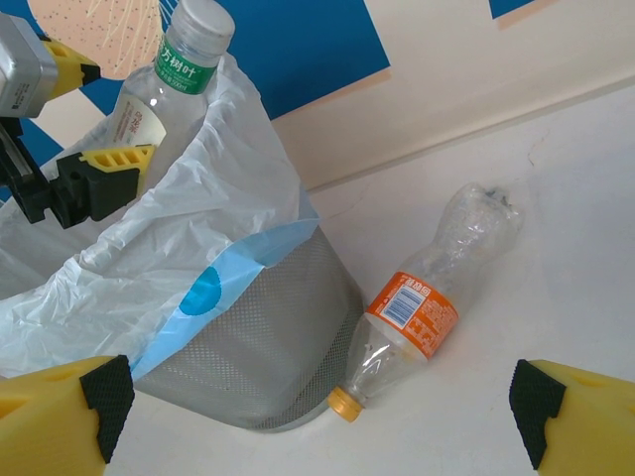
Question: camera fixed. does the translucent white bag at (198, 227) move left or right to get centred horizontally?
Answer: right

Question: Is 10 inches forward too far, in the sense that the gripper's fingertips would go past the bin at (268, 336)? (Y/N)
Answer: Y

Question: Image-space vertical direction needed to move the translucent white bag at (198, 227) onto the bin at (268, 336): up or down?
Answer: down

